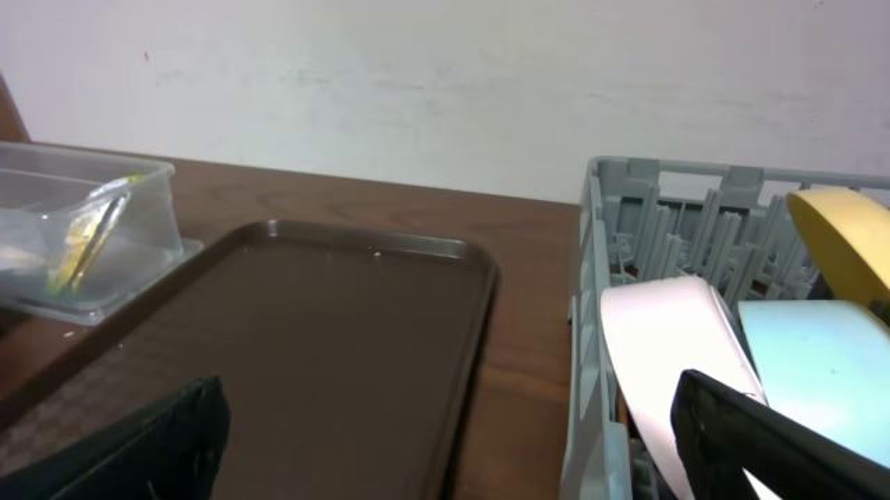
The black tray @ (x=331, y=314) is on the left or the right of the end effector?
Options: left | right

left

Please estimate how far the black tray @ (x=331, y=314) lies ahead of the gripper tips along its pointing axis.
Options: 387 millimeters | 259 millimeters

259 millimeters

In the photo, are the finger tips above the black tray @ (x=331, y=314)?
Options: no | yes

no

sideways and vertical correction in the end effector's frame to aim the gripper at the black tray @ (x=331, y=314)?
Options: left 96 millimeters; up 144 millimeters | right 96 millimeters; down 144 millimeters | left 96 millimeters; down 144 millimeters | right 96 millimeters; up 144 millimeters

left 96 millimeters; down 144 millimeters

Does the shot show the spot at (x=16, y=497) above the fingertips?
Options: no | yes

no

